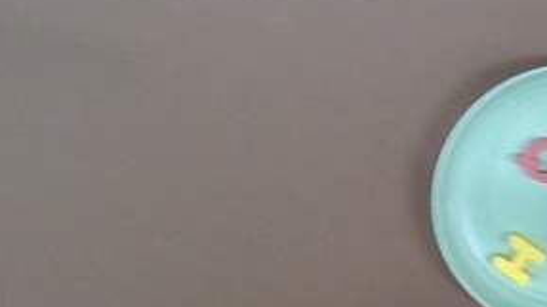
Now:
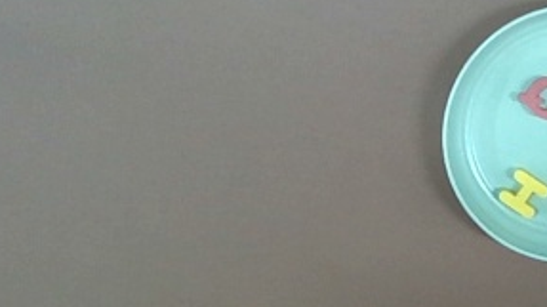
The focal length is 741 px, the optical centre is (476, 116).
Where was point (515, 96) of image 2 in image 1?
[511, 157]
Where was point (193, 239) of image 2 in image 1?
[172, 297]
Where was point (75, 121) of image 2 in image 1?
[52, 172]
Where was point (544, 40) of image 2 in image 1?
[543, 99]
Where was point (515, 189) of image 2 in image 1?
[510, 255]
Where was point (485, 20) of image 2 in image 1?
[481, 75]
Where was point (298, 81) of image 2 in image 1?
[283, 135]
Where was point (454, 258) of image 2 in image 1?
out of view
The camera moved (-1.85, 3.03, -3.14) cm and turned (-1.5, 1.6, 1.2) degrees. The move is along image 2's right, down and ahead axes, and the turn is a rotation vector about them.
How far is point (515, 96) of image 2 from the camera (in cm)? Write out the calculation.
Same point in image 1: (511, 157)
Lens distortion: small
Without the rotation = (511, 157) rotated by (1.5, -1.6, -1.2) degrees = (491, 137)
Disparity in y = 137 − 96 = 41 px
Pixels from centre = 137 − 116 = 21 px
Depth = (focal length × move down − pixels from centre × move ahead) / disparity = (741 × 3.03 − 21 × (-3.14)) / 41 = (2245.23 − (-65.94)) / 41 = 2311.17 / 41 = 56.4 cm
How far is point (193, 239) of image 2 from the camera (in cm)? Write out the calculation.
Same point in image 1: (172, 297)
Lens distortion: small
Without the rotation = (172, 297) rotated by (1.5, -1.6, -1.2) degrees = (153, 285)
Disparity in y = 285 − 239 = 46 px
Pixels from centre = 285 − 116 = 169 px
Depth = (focal length × move down − pixels from centre × move ahead) / disparity = (741 × 3.03 − 169 × (-3.14)) / 46 = (2245.23 − (-530.66)) / 46 = 2775.89 / 46 = 60.3 cm
